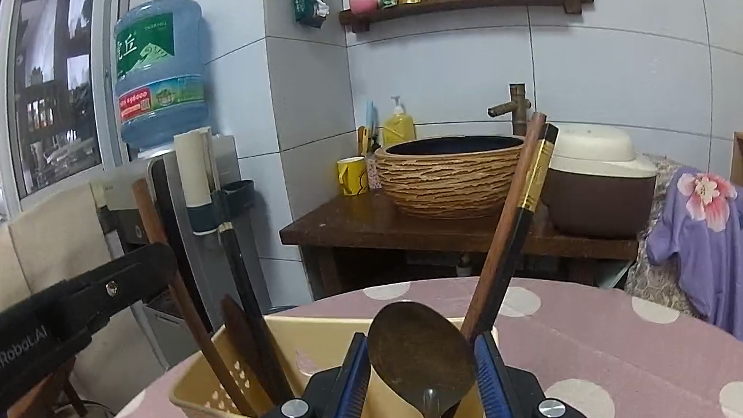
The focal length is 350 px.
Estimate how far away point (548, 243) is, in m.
0.61
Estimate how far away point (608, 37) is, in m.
0.77
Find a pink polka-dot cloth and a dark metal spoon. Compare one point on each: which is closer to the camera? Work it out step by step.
Pink polka-dot cloth: pixel (627, 362), depth ≈ 30.4 cm
Dark metal spoon: pixel (418, 351), depth ≈ 12.2 cm
Compare the depths: 12.2 < 30.4
Closer: dark metal spoon
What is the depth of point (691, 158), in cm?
82.6
